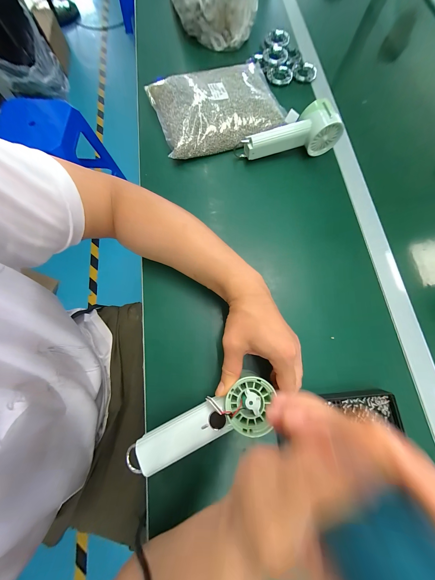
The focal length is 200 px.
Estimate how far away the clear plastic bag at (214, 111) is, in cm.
38.4
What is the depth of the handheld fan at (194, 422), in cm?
22.8
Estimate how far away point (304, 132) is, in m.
0.330
